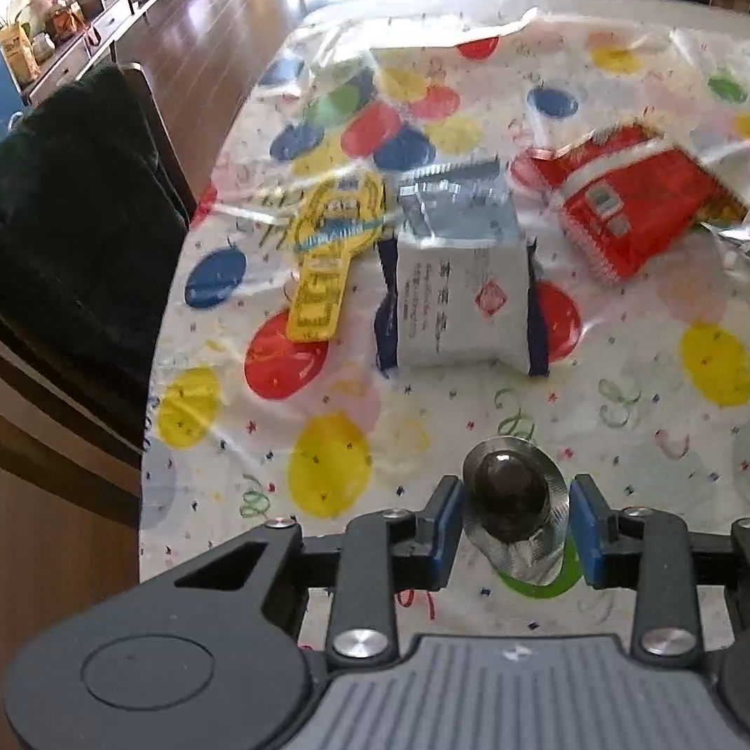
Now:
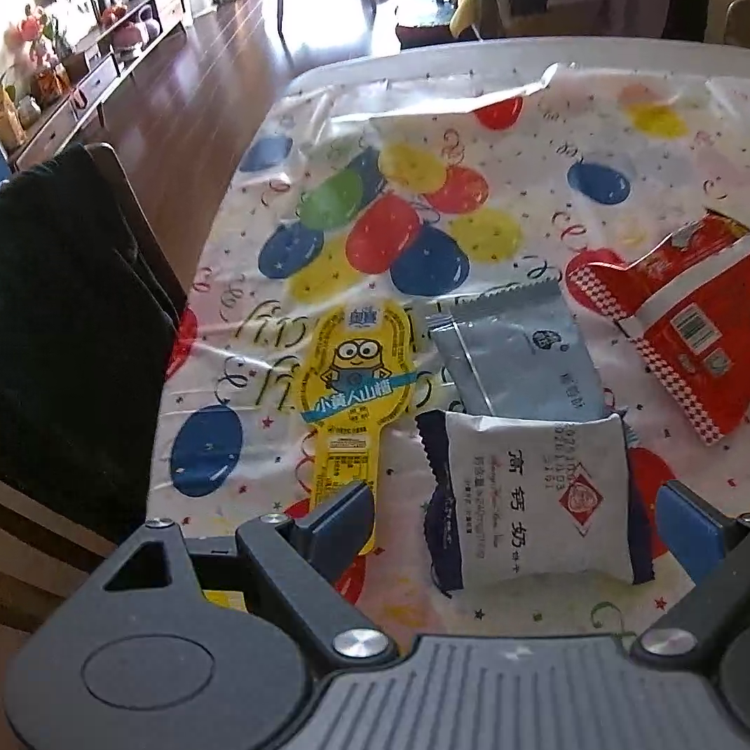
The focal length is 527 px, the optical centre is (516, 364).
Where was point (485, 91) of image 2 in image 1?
[470, 30]
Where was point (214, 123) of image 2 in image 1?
[225, 60]
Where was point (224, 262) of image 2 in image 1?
[241, 150]
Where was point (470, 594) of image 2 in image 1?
[403, 374]
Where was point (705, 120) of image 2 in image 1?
[661, 61]
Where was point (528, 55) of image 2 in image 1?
[514, 3]
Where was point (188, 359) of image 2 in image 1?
[207, 217]
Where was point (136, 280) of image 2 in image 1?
[155, 183]
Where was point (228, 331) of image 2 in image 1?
[241, 197]
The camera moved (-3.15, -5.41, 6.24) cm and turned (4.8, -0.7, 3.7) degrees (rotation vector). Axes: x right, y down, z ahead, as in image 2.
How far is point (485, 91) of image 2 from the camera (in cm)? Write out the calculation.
Same point in image 1: (470, 30)
Lens distortion: too large to triangulate
Estimated depth ≈ 38.4 cm
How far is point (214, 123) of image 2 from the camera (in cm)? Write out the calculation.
Same point in image 1: (225, 60)
Lens distortion: too large to triangulate
Estimated depth ≈ 190.8 cm
